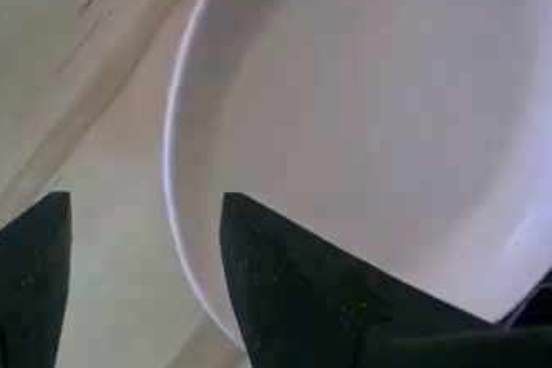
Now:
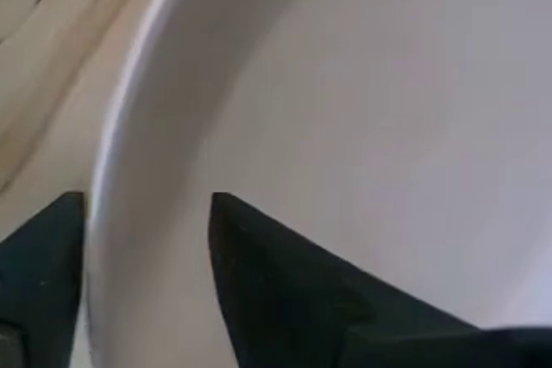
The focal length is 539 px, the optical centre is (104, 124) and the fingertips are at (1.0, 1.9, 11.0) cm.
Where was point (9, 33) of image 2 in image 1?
[116, 7]
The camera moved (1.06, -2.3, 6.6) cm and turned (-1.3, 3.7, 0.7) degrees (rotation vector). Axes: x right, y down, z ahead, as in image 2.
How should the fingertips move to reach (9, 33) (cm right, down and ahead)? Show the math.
Same point in image 1: (116, 7)
Lens distortion: small
With the camera's turn undone = (116, 7) rotated by (1.3, -3.7, -0.7) degrees = (80, -6)
Parallax in x = 80 - 9 = 71 px
Pixels from centre = 80 - 104 = -24 px
Depth = (focal length * move right - pixels from centre * move ahead) / parallax = (539 * 1.06 - (-24) * 6.6) / 71 = (571.34 - (-158.4)) / 71 = 729.74 / 71 = 10.3 cm
Right of the camera = (x - centre x) * depth / focal length = (9 - 104) * 10.3 / 539 = -1.8 cm
Down from the camera = (y - centre y) * depth / focal length = (33 - 124) * 10.3 / 539 = -1.7 cm
From the fingertips = (right, down, depth) - fingertips = (-1.8, -1.7, 10.3) - (1.0, 1.9, 11.0) = (-2.8, -3.6, -0.7) cm
Would closing now pinch that exact spot? no
